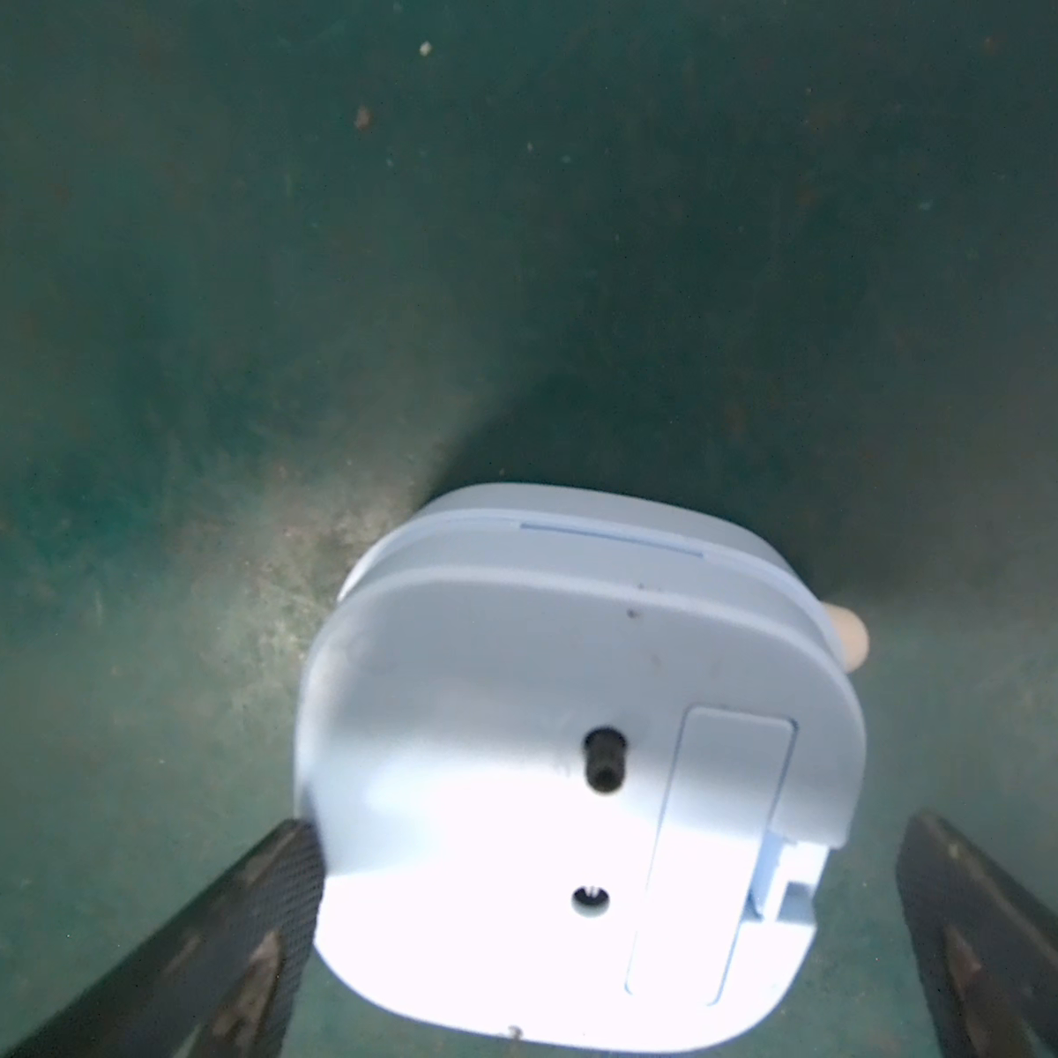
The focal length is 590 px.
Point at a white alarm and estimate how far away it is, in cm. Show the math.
Position in the image: (580, 729)
Edges: (297, 727), (854, 809)
Size in the image = sqrt((854 - 297)^2 + (809 - 727)^2) = 563 px
Real size ≈ 8.7 cm
Depth = focal length * real size / size in the image = 590 * 8.7 / 563 = 9.1 cm
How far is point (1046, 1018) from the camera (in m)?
0.065
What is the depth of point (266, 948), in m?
0.088
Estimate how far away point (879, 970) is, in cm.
16.0
